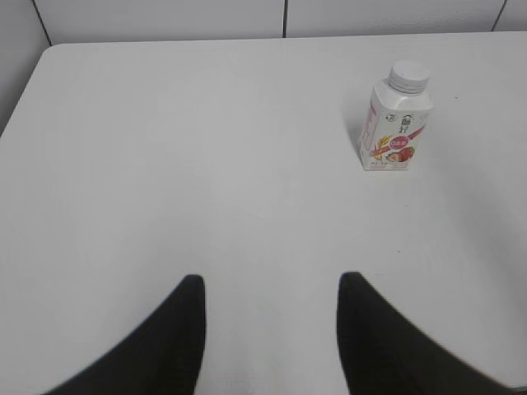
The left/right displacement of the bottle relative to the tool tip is 13cm right.
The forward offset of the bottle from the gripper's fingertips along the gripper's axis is 32cm.
